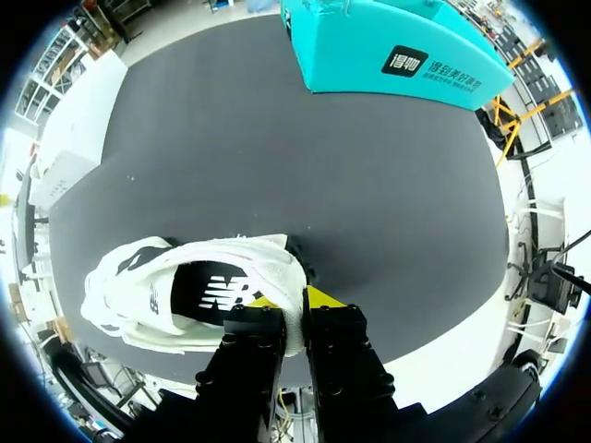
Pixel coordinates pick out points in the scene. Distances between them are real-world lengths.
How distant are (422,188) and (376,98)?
152 millimetres

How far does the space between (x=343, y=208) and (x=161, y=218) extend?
0.239m

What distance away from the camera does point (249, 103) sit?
0.233 meters

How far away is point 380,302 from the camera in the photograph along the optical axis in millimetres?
220

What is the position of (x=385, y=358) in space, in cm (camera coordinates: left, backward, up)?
(-13.2, -21.4, -21.0)

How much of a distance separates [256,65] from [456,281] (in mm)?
476

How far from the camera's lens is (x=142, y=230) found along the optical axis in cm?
21.6

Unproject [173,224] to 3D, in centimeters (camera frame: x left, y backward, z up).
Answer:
(16.1, -21.8, -0.9)

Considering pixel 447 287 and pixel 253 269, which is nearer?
pixel 253 269

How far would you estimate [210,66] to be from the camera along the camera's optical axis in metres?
0.239

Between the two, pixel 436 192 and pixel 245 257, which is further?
pixel 436 192

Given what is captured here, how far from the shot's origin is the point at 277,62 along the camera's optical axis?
0.241m

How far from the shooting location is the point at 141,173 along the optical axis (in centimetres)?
22.2

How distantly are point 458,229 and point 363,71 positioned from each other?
0.271 m

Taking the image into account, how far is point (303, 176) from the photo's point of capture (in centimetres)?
22.7

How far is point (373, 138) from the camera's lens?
234 mm
